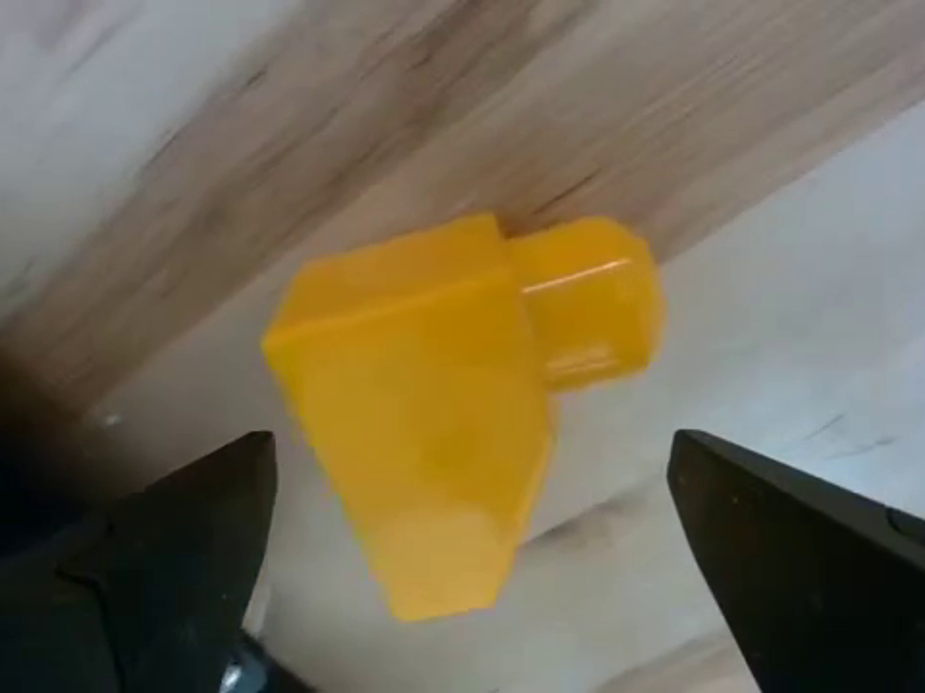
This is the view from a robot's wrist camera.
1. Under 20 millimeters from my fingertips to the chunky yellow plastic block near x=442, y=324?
No.
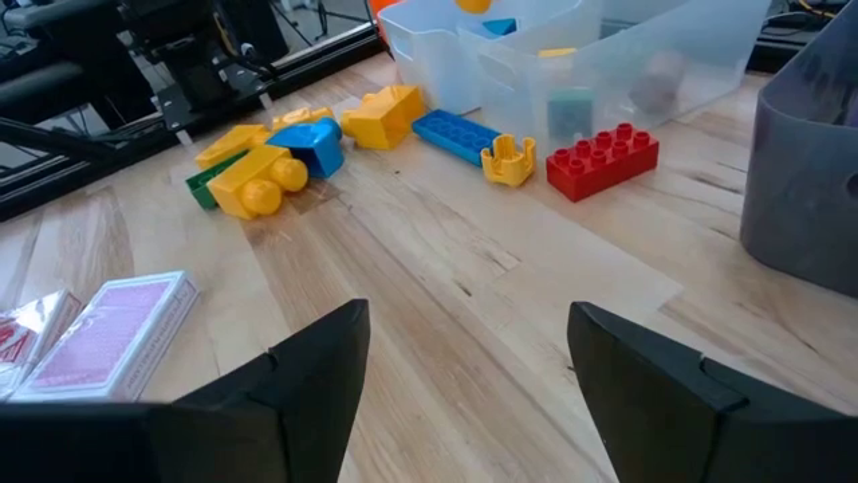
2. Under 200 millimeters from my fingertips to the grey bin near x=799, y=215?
Yes.
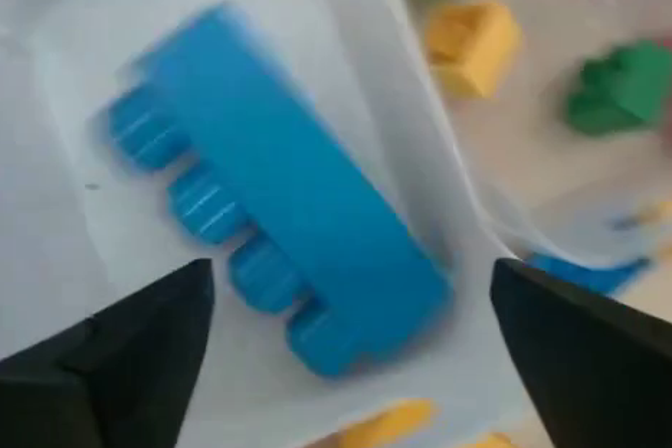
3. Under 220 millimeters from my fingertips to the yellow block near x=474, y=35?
Yes.
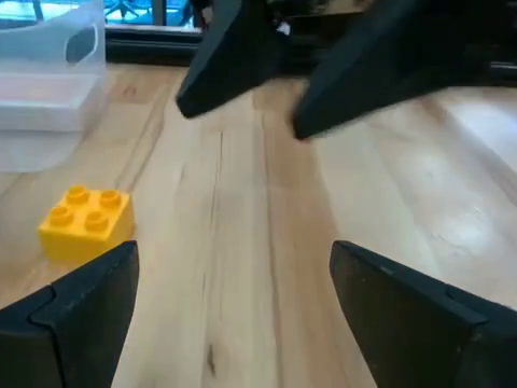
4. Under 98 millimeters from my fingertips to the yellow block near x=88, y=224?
Yes.
